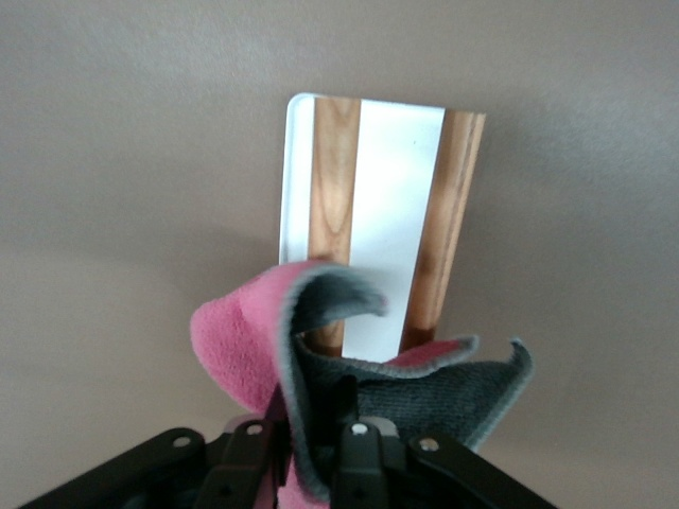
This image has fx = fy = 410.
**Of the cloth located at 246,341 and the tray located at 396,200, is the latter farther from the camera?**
Yes.

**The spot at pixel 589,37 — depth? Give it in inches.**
Approximately 8.7 inches.

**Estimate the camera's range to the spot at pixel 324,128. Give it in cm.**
Estimated at 14.6 centimeters.

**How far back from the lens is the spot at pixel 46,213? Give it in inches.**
Close to 10.4 inches.

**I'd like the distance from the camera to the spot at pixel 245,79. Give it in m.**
Looks like 0.232 meters.

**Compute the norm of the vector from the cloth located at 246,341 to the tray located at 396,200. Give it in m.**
It comes to 0.094 meters.

